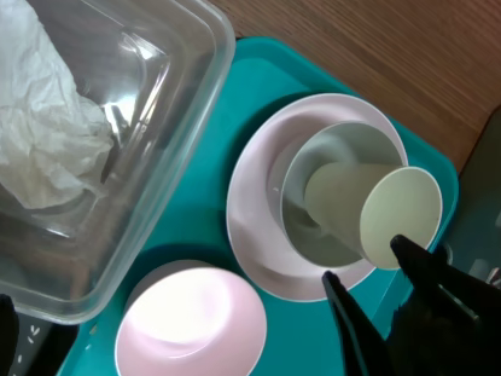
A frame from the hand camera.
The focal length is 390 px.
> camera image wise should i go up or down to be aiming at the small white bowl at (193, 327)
down
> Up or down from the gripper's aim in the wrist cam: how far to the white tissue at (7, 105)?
0.006 m up
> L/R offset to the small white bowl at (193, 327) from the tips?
0.011 m to the left
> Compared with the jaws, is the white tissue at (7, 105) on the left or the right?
left
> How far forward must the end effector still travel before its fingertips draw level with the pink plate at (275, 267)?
0.214 m
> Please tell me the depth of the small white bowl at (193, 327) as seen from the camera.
0.339 m
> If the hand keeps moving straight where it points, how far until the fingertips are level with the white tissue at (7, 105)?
0.165 m
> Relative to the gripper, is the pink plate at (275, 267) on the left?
no
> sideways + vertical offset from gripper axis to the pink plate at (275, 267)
0.063 m to the right, 0.158 m down
